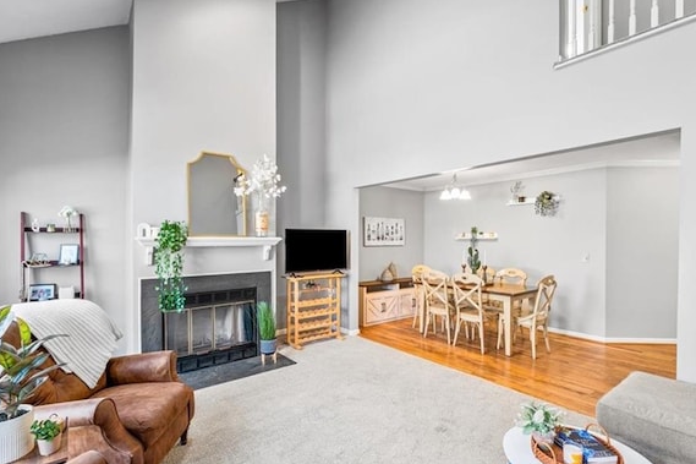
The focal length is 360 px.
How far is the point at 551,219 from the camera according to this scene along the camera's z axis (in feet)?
17.9

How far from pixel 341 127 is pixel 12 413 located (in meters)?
4.74

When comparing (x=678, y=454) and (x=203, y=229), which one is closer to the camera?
(x=678, y=454)

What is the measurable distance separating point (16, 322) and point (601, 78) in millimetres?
4172

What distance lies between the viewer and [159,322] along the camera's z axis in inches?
150

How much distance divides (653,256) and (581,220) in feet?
3.19

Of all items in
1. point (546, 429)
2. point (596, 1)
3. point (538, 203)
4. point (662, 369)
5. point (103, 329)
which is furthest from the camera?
point (538, 203)

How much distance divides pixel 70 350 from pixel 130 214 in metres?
2.07

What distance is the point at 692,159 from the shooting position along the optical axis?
7.63ft

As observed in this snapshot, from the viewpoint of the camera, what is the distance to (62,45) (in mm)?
4192

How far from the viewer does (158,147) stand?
391 centimetres

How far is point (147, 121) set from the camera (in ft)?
12.6

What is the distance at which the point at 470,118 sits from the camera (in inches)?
145

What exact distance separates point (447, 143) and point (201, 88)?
286 centimetres

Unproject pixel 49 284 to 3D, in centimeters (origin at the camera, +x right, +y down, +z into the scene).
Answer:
(-324, 57, 397)

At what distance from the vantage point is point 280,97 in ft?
17.3

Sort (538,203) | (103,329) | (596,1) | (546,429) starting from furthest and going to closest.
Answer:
(538,203), (596,1), (103,329), (546,429)

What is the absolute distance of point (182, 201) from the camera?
4.03m

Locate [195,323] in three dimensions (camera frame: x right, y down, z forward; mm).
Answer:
(-1757, 1058, 4164)

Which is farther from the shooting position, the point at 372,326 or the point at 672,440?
the point at 372,326

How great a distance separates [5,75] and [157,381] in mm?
3866

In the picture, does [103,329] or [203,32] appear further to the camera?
[203,32]

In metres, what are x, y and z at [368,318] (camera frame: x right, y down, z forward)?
(0.34, 1.43, 5.89)
